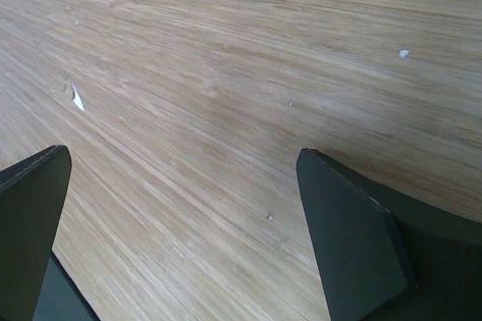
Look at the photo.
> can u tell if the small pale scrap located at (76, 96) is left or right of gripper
Left.
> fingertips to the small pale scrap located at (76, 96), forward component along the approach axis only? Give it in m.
Around 0.119m.
